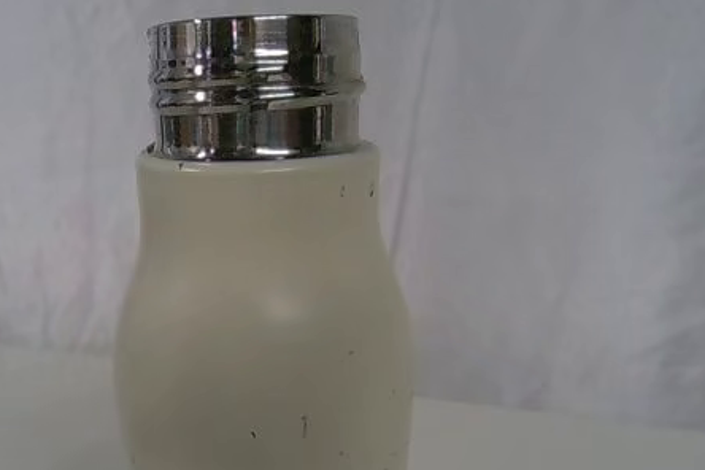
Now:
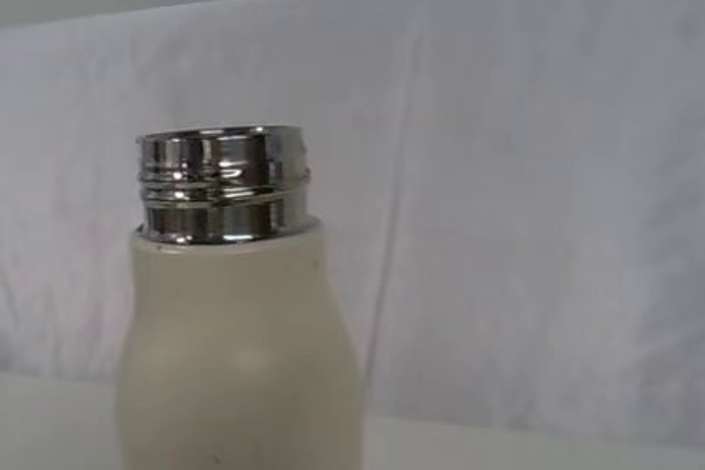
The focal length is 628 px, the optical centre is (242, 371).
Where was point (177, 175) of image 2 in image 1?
[198, 69]
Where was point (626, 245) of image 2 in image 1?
[656, 216]
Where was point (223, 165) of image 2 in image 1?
[257, 55]
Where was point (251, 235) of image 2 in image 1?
[290, 151]
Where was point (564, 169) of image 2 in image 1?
[594, 132]
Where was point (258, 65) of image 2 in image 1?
[266, 15]
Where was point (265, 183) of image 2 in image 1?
[311, 82]
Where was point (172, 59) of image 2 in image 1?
[173, 7]
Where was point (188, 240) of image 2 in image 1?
[211, 155]
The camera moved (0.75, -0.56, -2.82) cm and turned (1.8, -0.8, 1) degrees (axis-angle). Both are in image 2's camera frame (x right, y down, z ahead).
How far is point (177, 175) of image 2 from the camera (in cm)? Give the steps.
In image 1: (198, 69)
Lens distortion: small
Corrected for the turn = (198, 69) rotated by (-1.8, 0.8, -1) degrees = (202, 94)
Shift in y = 94 − 175 = -81 px
Pixels from centre = 94 − 371 = -277 px
Depth = (focal length × move down − pixels from centre × move ahead) ÷ shift = (628 × (-0.56) − (-277) × (-2.82)) ÷ (-81) = (-351.68 − 781.14) ÷ (-81) = -1132.82 ÷ (-81) = 14.0 cm
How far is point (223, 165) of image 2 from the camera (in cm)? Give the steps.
In image 1: (257, 55)
Lens distortion: small
Corrected for the turn = (257, 55) rotated by (-1.8, 0.8, -1) degrees = (260, 79)
Shift in y = 79 − 165 = -86 px
Pixels from centre = 79 − 371 = -292 px
Depth = (focal length × move down − pixels from centre × move ahead) ÷ shift = (628 × (-0.56) − (-292) × (-2.82)) ÷ (-86) = (-351.68 − 823.44) ÷ (-86) = -1175.12 ÷ (-86) = 13.7 cm
